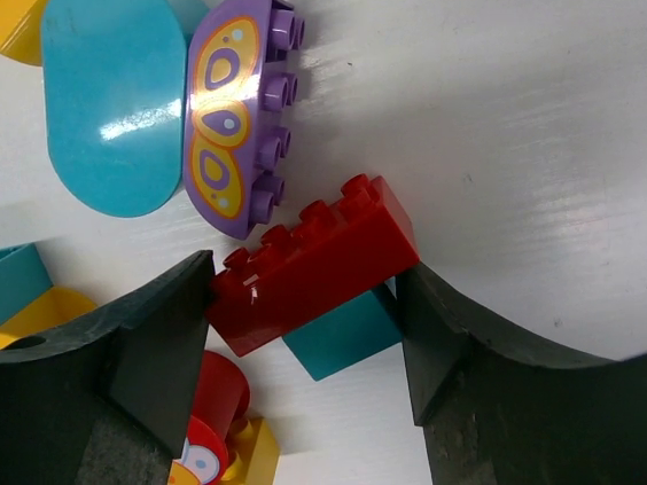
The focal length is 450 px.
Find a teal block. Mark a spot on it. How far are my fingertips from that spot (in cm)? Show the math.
Where the fingertips would meet: pixel (304, 264), depth ~ 14.9 cm
Teal block: pixel (344, 339), depth ~ 13.4 cm
Ahead = object depth - fingertip depth = 13.4 - 14.9 = -1.5 cm
Right of the fingertips ~ 1.3 cm
Down from the fingertips ~ 2.1 cm
Total distance = sqrt(ahead**2 + right**2 + down**2) = sqrt((-1.5)**2 + 1.3**2 + 2.1**2) = 2.9 cm
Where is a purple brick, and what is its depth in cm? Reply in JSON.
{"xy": [232, 108], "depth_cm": 11.1}
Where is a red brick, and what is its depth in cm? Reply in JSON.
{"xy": [312, 268], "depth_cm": 12.2}
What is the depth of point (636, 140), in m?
0.133
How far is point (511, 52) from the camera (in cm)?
12.9
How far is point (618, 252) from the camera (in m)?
0.145
